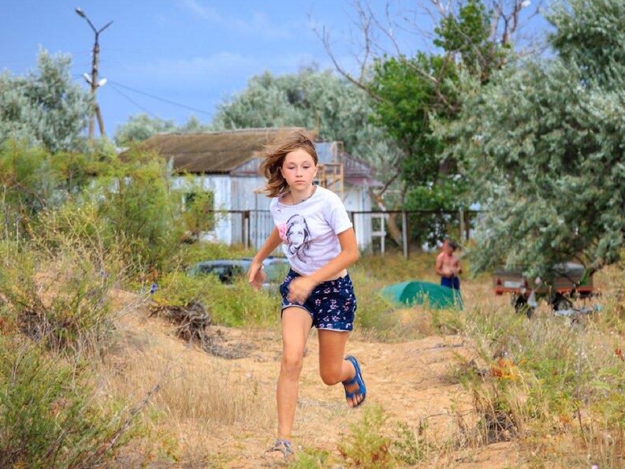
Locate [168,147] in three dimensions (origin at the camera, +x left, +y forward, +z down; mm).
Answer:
(6173, 38713, -3708)

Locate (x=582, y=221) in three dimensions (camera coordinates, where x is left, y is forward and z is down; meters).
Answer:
(-5.36, 17.78, -0.25)

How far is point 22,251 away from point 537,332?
5.02m

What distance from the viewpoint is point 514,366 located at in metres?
6.05

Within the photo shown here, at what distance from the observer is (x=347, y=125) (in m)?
42.6

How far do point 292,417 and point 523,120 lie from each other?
1457 cm

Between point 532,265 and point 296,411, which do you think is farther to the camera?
point 532,265

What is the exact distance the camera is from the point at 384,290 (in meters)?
15.9

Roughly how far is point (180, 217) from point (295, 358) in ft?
26.2

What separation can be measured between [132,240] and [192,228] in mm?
1505

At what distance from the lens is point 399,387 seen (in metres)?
8.34

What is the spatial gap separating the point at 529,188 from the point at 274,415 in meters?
13.1

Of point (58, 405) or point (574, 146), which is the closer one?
point (58, 405)

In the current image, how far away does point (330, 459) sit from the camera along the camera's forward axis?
4287 millimetres

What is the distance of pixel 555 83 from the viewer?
58.5 ft

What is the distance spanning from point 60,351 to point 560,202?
41.3 ft

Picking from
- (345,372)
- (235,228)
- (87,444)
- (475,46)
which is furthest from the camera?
(235,228)

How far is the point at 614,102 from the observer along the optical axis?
54.5 feet

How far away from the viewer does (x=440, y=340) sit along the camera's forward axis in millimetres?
10162

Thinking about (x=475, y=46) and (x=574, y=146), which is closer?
(x=574, y=146)

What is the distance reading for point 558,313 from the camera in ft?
35.1

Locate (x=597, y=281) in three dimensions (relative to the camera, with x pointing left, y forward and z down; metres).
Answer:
(-7.14, 22.41, 1.19)

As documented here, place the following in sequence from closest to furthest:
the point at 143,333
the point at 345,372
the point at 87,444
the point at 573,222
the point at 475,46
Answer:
1. the point at 87,444
2. the point at 345,372
3. the point at 143,333
4. the point at 573,222
5. the point at 475,46
